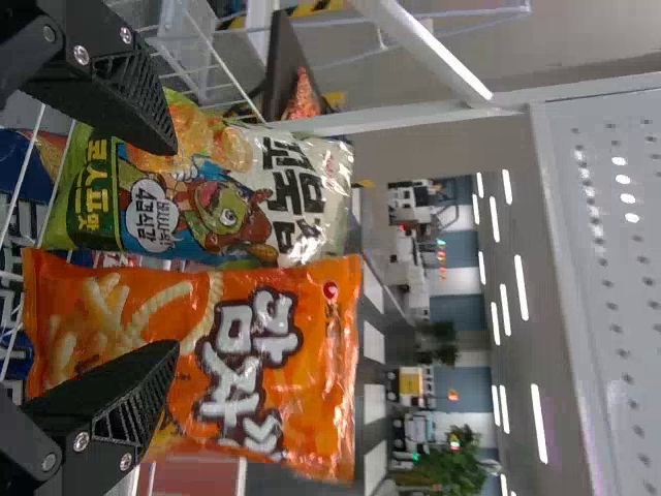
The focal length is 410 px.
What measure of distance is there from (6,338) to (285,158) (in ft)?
0.81

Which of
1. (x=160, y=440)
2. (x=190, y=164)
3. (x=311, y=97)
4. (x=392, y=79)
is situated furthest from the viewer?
(x=392, y=79)

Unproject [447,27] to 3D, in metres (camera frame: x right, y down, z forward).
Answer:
(0.477, -0.929, 1.714)

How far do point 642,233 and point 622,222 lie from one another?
14mm

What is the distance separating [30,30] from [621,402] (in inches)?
13.26

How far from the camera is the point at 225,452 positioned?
259mm

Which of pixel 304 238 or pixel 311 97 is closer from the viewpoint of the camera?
pixel 304 238

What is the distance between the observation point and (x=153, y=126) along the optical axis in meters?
0.13

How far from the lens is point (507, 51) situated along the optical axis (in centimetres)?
165.8

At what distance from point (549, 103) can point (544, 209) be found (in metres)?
0.09

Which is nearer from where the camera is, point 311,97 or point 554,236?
point 554,236

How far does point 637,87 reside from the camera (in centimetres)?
32.1

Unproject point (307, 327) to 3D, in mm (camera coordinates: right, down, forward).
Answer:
(-20, 58, 290)

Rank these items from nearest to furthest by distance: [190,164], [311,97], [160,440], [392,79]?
[160,440] → [190,164] → [311,97] → [392,79]

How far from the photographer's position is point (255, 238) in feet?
1.03

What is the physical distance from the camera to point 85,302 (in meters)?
0.25

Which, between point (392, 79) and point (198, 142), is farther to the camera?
point (392, 79)

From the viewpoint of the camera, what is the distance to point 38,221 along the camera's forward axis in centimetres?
30.6

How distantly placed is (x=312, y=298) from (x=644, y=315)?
22.6 cm

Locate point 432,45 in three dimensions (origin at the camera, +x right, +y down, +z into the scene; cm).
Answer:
(7.0, -14.5, 29.3)

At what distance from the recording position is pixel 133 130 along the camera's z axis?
0.14m

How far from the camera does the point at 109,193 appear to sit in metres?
0.28

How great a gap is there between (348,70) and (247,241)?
5.709ft
